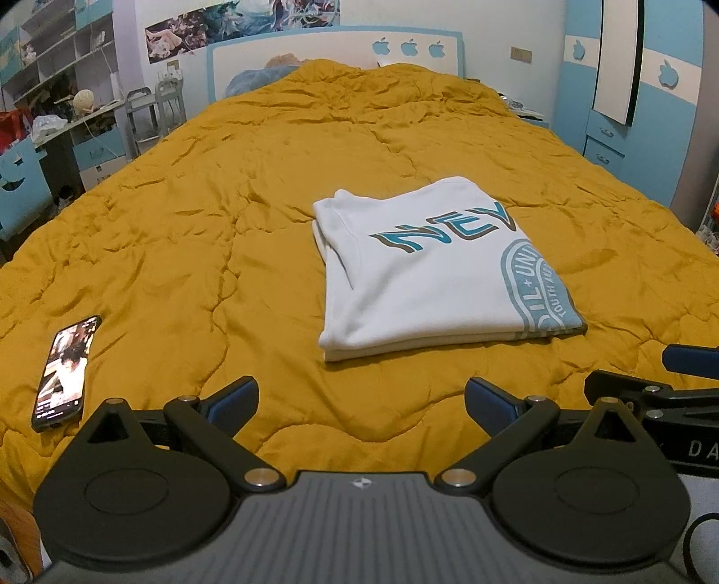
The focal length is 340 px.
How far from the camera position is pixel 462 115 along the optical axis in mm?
1094

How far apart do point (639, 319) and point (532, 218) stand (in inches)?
9.92

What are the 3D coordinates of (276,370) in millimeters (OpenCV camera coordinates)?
(-63, 54, 244)

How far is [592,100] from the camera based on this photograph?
1415 mm

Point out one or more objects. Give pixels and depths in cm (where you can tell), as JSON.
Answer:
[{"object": "black smartphone", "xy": [63, 373]}, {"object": "mustard quilted bedspread", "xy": [225, 189], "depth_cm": 58.5}]

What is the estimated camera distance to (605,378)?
0.129m

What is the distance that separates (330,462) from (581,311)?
11.27 inches

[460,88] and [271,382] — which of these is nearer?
[271,382]

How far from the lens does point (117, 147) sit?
1.469 m

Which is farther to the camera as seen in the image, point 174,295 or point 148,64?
point 148,64

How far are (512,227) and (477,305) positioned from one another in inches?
6.78

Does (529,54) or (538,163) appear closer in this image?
(538,163)

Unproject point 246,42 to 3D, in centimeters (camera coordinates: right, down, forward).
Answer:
(-70.0, -159.1, 151.3)

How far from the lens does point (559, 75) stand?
165.0 centimetres

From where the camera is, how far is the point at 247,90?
1.302m

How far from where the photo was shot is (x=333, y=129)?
954mm

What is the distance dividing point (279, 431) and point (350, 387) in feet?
0.199

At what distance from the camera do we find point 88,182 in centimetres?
155.7
